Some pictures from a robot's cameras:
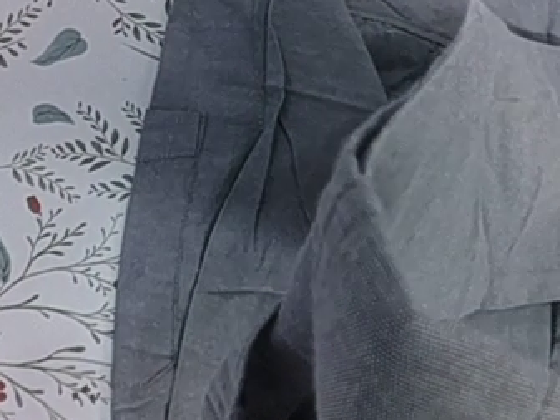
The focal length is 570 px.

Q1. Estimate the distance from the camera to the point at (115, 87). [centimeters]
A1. Around 29.5cm.

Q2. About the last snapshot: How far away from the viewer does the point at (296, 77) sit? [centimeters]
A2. Around 30.4cm.

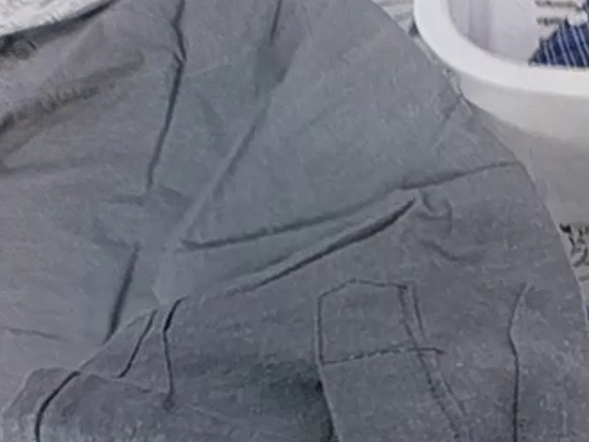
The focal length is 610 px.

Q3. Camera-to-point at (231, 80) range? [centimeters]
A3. Around 43.2cm.

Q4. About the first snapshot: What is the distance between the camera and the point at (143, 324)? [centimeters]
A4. Around 27.4cm.

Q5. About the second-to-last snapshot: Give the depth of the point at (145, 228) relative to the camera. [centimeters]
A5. Around 28.3cm.

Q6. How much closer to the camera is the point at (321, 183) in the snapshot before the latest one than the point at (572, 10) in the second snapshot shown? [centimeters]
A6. 7.2cm.

